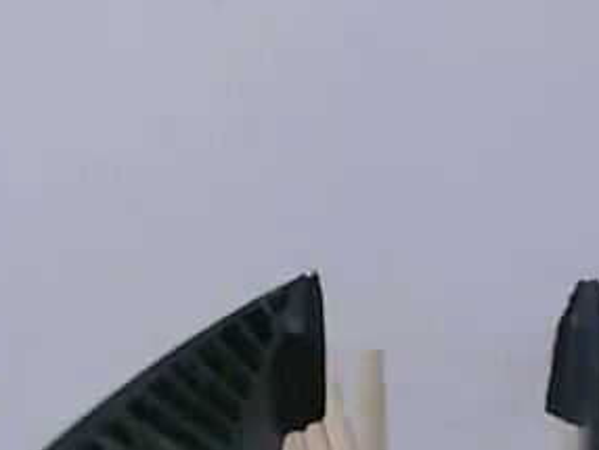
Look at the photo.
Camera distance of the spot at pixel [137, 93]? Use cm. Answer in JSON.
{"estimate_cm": 36.6}
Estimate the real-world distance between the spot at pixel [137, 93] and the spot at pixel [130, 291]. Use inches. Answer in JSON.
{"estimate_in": 3.2}
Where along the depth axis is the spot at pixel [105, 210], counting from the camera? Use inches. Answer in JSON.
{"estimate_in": 15.3}
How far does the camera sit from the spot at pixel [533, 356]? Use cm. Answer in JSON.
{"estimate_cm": 32.4}
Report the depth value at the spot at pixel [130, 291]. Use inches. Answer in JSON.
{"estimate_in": 15.6}
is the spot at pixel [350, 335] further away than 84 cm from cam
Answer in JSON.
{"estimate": false}
